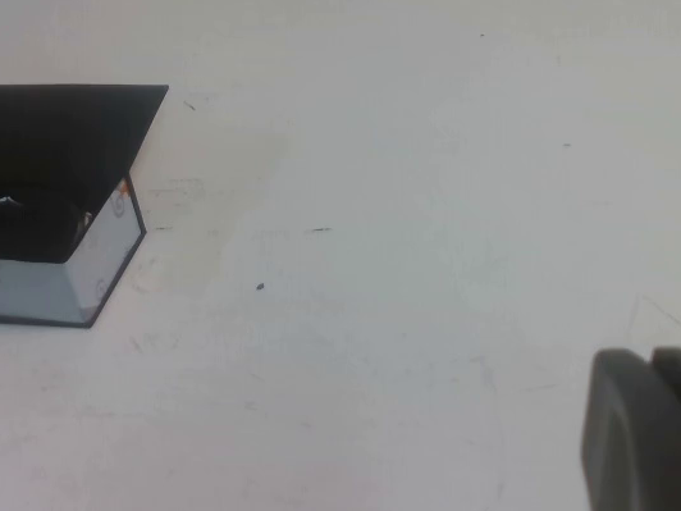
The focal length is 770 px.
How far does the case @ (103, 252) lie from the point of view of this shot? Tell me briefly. The depth of the case @ (103, 252) is 34 centimetres.
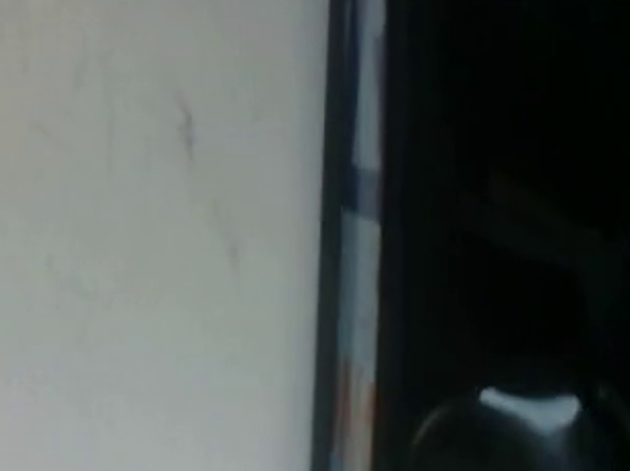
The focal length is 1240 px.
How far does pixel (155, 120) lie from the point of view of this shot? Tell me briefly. The depth of pixel (155, 120) is 21 centimetres.
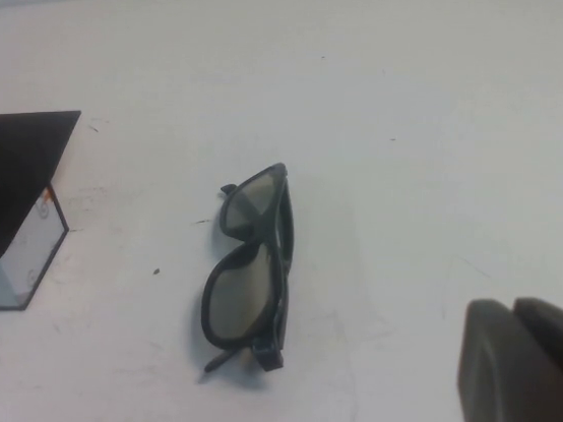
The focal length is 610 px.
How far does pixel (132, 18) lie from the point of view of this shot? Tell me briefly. The depth of pixel (132, 18) is 65 centimetres.
